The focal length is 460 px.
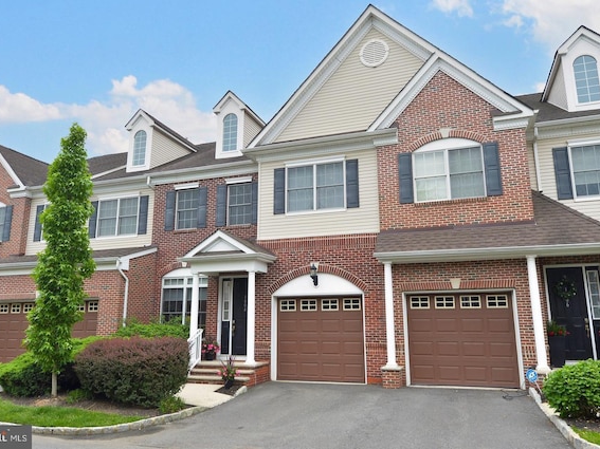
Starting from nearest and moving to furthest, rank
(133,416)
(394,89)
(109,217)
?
(133,416), (394,89), (109,217)

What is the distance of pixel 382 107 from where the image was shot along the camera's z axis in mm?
14984

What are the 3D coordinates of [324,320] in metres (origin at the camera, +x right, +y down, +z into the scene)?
(0.72, 2.87, 13.82)

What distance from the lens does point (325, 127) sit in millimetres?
15310

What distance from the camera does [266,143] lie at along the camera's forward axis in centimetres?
1558

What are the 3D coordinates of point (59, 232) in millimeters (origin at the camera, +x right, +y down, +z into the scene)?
(-5848, 206, 11264)

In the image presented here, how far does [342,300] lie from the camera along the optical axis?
13750 mm

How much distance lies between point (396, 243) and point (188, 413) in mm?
6666

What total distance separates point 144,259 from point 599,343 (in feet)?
46.5

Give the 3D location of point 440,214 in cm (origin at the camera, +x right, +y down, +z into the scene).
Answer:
(396, -27, 1309)

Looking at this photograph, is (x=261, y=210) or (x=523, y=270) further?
(x=261, y=210)

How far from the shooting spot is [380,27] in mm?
15484

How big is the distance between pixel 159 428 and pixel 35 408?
9.91 ft

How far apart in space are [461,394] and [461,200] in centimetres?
515

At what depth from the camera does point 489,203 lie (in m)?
12.7

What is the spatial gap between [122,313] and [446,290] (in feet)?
34.2

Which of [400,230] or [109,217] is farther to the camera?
[109,217]

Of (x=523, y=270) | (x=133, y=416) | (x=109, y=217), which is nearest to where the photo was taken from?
(x=133, y=416)

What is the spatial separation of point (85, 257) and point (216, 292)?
4.78 m

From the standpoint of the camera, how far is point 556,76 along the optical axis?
1556 centimetres

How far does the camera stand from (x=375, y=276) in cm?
1339

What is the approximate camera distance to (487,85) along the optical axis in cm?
1319

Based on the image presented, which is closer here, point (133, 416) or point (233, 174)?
point (133, 416)
